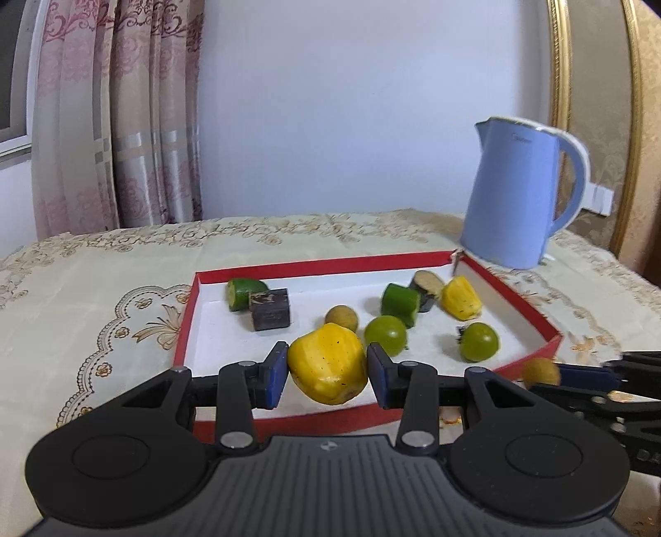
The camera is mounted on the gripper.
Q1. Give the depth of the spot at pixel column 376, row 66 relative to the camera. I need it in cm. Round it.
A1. Roughly 86 cm.

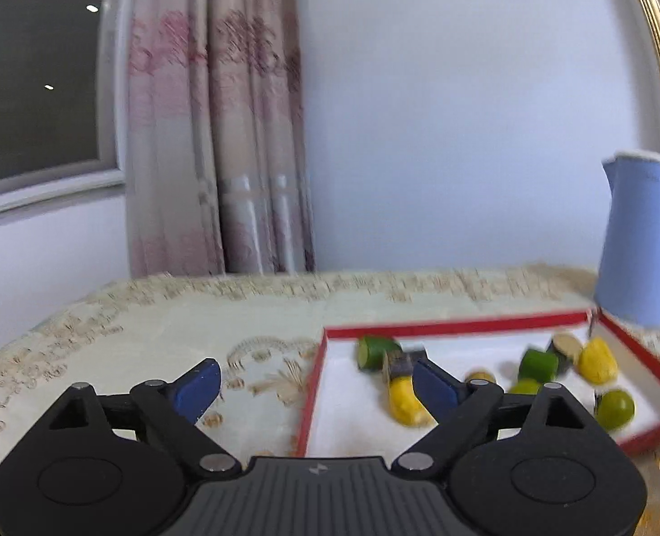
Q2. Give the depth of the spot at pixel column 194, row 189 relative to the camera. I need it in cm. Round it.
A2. Roughly 79 cm.

